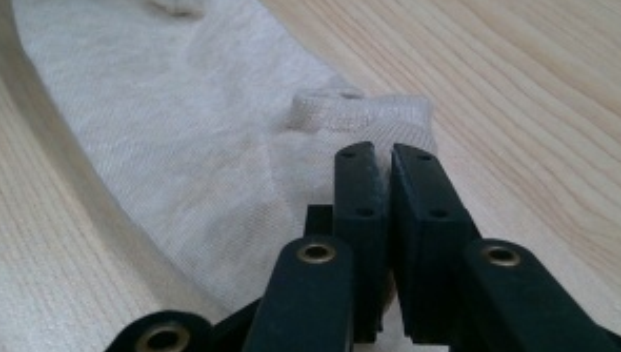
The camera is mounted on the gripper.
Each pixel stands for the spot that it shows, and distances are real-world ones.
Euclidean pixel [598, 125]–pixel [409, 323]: 15 cm
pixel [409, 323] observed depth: 8 cm
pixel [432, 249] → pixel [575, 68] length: 17 cm
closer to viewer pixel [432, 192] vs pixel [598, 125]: pixel [432, 192]
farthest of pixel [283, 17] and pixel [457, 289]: pixel [283, 17]
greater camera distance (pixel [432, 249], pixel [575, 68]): pixel [575, 68]
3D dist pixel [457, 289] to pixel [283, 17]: 17 cm
